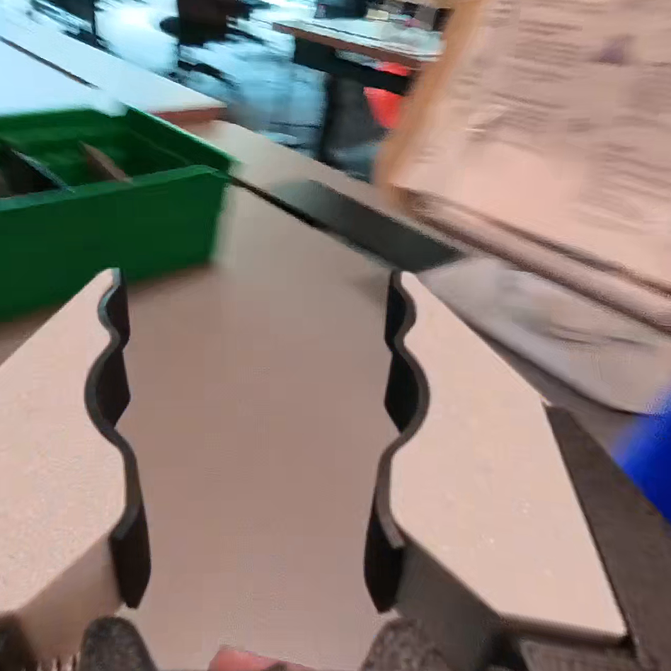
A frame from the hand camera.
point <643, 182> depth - 0.419 m
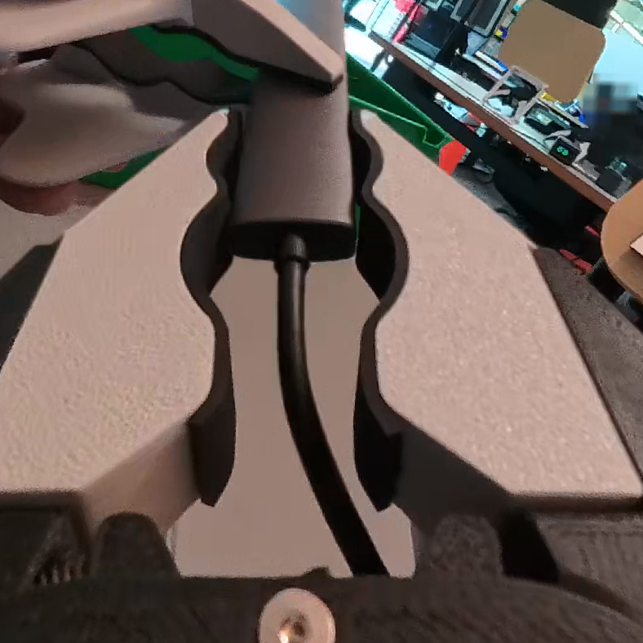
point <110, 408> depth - 0.074 m
